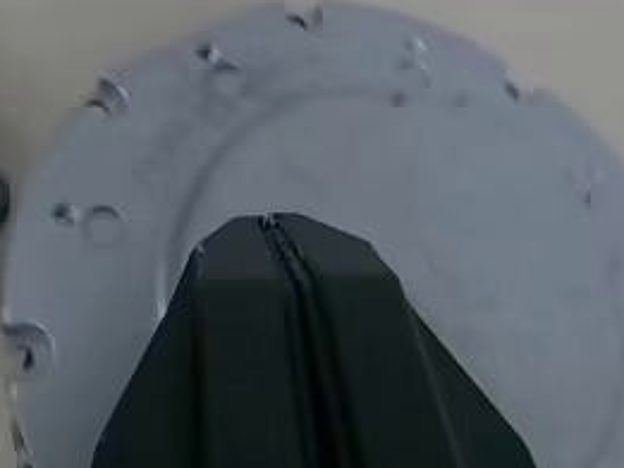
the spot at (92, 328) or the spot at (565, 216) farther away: The spot at (565, 216).
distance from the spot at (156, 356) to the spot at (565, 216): 6.1 cm.
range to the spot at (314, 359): 7.0 cm.
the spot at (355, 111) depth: 11.7 cm.
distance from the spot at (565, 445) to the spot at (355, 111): 4.4 cm.
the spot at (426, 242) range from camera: 11.3 cm.
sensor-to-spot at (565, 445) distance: 10.7 cm.
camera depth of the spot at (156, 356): 7.4 cm.
